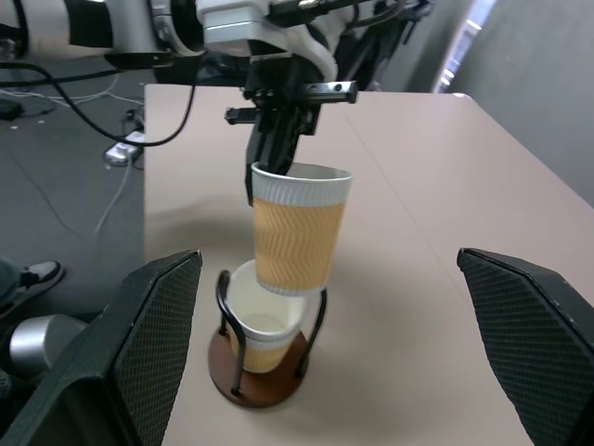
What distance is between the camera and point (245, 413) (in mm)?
340

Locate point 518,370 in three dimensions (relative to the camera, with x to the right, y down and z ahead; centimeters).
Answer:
(4.8, 3.1, 7.8)

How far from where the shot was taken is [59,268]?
4.188 feet

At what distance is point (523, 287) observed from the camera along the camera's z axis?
0.249 ft

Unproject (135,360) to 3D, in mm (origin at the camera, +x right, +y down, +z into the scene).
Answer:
(-27, 23, 63)

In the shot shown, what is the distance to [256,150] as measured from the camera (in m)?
0.270

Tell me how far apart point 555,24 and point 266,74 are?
1195mm

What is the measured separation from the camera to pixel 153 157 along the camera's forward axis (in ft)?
1.847

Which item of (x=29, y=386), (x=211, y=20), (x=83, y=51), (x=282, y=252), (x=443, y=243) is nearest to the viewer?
(x=211, y=20)

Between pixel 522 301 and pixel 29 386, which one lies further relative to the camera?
pixel 29 386

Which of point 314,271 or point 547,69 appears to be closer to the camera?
point 314,271

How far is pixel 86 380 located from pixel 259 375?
328mm

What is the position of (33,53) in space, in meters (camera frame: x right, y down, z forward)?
(-0.210, -0.139, 0.299)

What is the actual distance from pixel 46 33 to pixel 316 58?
0.720 feet

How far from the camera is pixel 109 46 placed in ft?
1.066

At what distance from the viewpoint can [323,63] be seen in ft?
0.860

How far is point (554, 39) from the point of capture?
105.2 cm

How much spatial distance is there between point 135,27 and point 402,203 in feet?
1.446

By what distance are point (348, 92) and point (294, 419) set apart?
11.39 inches

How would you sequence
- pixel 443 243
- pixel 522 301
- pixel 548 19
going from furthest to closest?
pixel 548 19, pixel 443 243, pixel 522 301

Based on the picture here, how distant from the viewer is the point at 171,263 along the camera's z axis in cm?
8.7

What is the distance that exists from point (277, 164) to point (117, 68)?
0.205m

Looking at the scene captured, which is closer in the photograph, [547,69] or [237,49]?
[237,49]
